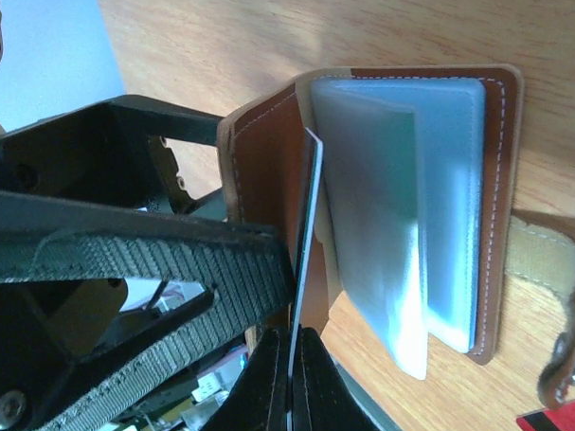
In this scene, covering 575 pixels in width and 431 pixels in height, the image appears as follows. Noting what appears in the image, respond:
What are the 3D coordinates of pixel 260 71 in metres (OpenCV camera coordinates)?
(-0.013, -0.071, 0.184)

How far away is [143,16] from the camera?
0.290m

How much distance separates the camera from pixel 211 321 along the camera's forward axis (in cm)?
7.5

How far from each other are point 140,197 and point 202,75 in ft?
0.394

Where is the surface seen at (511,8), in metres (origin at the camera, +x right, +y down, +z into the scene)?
(0.052, -0.048, 0.086)

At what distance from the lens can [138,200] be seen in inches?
6.28

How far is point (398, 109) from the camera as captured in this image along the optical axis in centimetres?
10.9

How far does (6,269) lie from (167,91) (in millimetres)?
286

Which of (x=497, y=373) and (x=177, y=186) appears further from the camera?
(x=177, y=186)

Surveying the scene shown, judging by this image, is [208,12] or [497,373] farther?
[208,12]

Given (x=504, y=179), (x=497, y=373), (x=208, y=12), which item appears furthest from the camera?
(x=208, y=12)

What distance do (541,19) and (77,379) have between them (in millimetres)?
132

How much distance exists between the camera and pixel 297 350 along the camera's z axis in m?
0.081

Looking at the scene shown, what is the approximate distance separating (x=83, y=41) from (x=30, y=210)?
19.12 inches

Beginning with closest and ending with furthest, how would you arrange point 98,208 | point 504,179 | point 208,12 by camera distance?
point 98,208 → point 504,179 → point 208,12

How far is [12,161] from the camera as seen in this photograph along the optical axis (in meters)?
0.104

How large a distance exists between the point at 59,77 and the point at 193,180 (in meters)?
0.254

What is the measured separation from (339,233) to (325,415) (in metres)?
0.099

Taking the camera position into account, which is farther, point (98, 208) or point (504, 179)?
point (504, 179)

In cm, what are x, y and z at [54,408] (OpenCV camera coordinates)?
(-5.0, 4.2, 7.9)

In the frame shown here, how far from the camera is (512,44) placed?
8.8 centimetres

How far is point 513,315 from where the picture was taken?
121 millimetres

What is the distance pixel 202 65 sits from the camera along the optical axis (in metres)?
0.238
